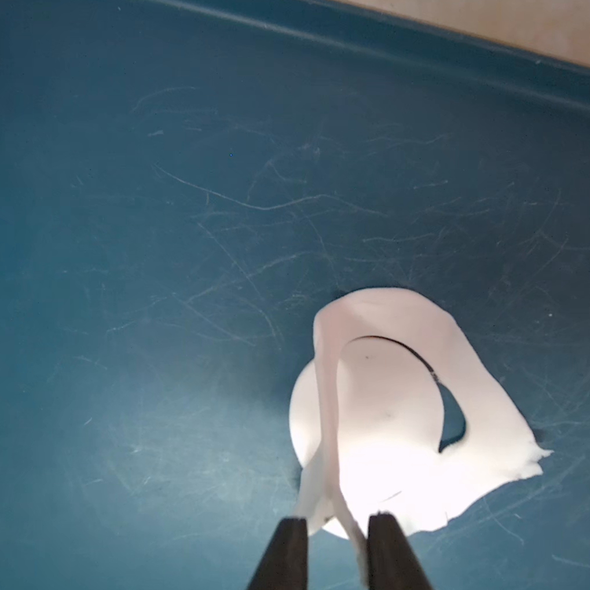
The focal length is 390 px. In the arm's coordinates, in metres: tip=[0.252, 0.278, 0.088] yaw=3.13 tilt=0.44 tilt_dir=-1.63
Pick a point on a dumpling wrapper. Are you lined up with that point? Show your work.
Dumpling wrapper: pixel (381, 416)
Where the gripper would land: (331, 453)
Gap right in the image ≈ 0.021 m
Gap up in the image ≈ 0.014 m
Image right, in the arm's axes = (cos(yaw), sin(yaw)) = (cos(3.13), sin(3.13)) = (-1.000, 0.012)
Image up, in the arm's axes = (-sin(yaw), cos(yaw)) = (-0.012, -1.000)
Move = gap right × image right + gap up × image up = 0.021 × (-1.000, 0.012) + 0.014 × (-0.012, -1.000) = (-0.021, -0.014) m
Goal = tip + move = (0.252, 0.278) + (-0.021, -0.014) = (0.231, 0.264) m
Length of the move = √((-0.021)² + (-0.014)²) = 0.025 m
Lined up (within 0.02 m)? 0.025 ≥ 0.02, so no
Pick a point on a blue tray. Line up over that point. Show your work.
Blue tray: pixel (75, 255)
Where the gripper would land: (331, 453)
Gap right in the image ≈ -0.103 m
Gap up in the image ≈ 0.075 m
Image right, in the arm's axes = (cos(yaw), sin(yaw)) = (cos(3.13), sin(3.13)) = (-1.000, 0.012)
Image up, in the arm's axes = (-sin(yaw), cos(yaw)) = (-0.012, -1.000)
Move = gap right × image right + gap up × image up = -0.103 × (-1.000, 0.012) + 0.075 × (-0.012, -1.000) = (0.102, -0.076) m
Goal = tip + move = (0.252, 0.278) + (0.102, -0.076) = (0.354, 0.202) m
Length of the move = √(0.102² + (-0.076)²) = 0.127 m
Already lined up (within 0.02 m)? 0.127 ≥ 0.02, so no
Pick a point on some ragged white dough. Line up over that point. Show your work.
Ragged white dough: pixel (484, 416)
Where the gripper would land: (331, 453)
Gap right in the image ≈ 0.064 m
Gap up in the image ≈ 0.014 m
Image right, in the arm's axes = (cos(yaw), sin(yaw)) = (cos(3.13), sin(3.13)) = (-1.000, 0.012)
Image up, in the arm's axes = (-sin(yaw), cos(yaw)) = (-0.012, -1.000)
Move = gap right × image right + gap up × image up = 0.064 × (-1.000, 0.012) + 0.014 × (-0.012, -1.000) = (-0.064, -0.013) m
Goal = tip + move = (0.252, 0.278) + (-0.064, -0.013) = (0.188, 0.265) m
Length of the move = √((-0.064)² + (-0.013)²) = 0.065 m
Already lined up (within 0.02 m)? 0.065 ≥ 0.02, so no
